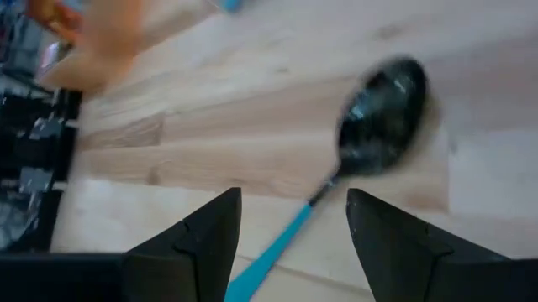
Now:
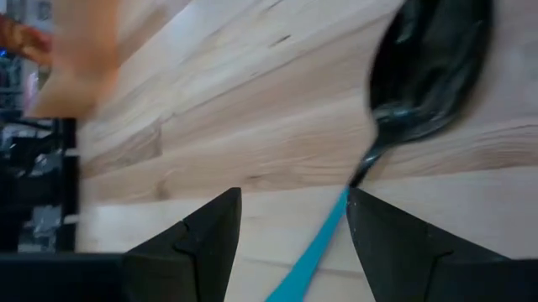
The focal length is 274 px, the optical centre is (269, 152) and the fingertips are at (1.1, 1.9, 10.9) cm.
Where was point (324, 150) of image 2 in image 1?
[297, 170]
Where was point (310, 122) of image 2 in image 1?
[291, 145]
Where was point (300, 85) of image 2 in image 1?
[289, 112]
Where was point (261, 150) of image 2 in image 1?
[248, 159]
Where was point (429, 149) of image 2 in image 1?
[374, 185]
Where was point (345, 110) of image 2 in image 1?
[319, 141]
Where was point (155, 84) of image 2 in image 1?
[167, 79]
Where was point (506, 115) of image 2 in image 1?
[427, 172]
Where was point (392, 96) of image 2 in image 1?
[353, 139]
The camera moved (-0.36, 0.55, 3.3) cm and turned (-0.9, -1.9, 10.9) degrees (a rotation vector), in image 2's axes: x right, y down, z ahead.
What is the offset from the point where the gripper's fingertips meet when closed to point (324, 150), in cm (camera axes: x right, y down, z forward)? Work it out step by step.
Match in image 1: (297, 170)
Lens distortion: small
Corrected for the turn = (297, 170) rotated by (0.9, 1.9, -10.9) degrees = (309, 159)
Shift in x = 309 - 324 = -15 px
Pixels from centre = 309 - 269 = 40 px
Depth = (focal length * move right - pixels from centre * move ahead) / shift = (274 * (-0.36) - 40 * 3.3) / (-15) = (-98.64 - 132) / (-15) = -230.64 / (-15) = 15.4 cm
Right of the camera = (x - centre x) * depth / focal length = (324 - 269) * 15.4 / 274 = 3.1 cm
Down from the camera = (y - centre y) * depth / focal length = (150 - 152) * 15.4 / 274 = -0.1 cm
Offset = (right, down, depth) - fingertips = (3.1, -0.1, 15.4) - (1.1, 1.9, 10.9) = (2.0, -2.0, 4.5) cm
Would the fingertips close on that exact spot? no
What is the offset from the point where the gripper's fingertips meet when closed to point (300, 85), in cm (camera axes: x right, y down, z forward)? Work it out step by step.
Match in image 1: (289, 112)
Lens distortion: small
Corrected for the turn = (289, 112) rotated by (0.9, 1.9, -10.9) degrees = (290, 104)
Shift in y = 104 - 85 = 19 px
Pixels from centre = 104 - 152 = -48 px
Depth = (focal length * move down - pixels from centre * move ahead) / shift = (274 * 0.55 - (-48) * 3.3) / 19 = (150.7 - (-158.4)) / 19 = 309.1 / 19 = 16.3 cm
Right of the camera = (x - centre x) * depth / focal length = (300 - 269) * 16.3 / 274 = 1.8 cm
Down from the camera = (y - centre y) * depth / focal length = (85 - 152) * 16.3 / 274 = -4.0 cm
Offset = (right, down, depth) - fingertips = (1.8, -4.0, 16.3) - (1.1, 1.9, 10.9) = (0.7, -5.9, 5.4) cm
Would the fingertips close on that exact spot? no
